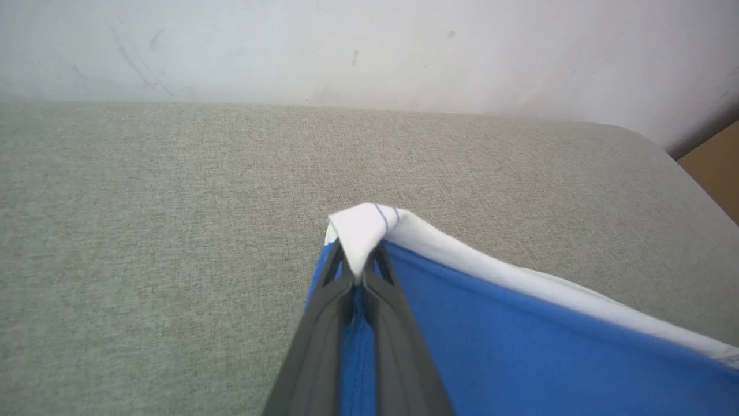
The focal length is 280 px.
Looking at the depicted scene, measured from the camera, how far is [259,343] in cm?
14.2

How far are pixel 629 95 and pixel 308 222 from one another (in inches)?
26.35

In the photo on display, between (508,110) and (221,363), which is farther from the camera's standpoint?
(508,110)

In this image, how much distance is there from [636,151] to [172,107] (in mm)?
624

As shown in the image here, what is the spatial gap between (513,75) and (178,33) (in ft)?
1.490

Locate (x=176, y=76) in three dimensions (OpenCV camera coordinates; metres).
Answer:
(-0.231, -0.154, 0.344)

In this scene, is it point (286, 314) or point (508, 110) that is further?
point (508, 110)

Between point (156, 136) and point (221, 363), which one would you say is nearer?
point (221, 363)

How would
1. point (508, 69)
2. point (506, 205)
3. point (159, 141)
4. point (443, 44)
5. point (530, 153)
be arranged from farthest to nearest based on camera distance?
point (508, 69)
point (443, 44)
point (530, 153)
point (506, 205)
point (159, 141)

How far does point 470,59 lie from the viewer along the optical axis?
39.9cm

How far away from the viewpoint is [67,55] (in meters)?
0.296

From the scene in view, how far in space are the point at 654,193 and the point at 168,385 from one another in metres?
0.532

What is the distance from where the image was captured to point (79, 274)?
0.469 feet

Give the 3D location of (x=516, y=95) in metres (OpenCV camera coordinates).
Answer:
(0.253, -0.178, 0.471)

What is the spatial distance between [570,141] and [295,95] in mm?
384

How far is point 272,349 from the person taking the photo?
142 mm

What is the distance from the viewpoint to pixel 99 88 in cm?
33.5

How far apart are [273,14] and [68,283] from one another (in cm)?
30.3

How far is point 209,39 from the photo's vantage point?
31.6cm

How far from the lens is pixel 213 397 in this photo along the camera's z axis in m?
0.126

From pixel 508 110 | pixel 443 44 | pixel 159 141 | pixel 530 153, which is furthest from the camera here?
pixel 508 110

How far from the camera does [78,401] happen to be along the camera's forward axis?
0.372ft

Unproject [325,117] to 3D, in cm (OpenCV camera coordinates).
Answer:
(-3.9, -8.3, 28.3)
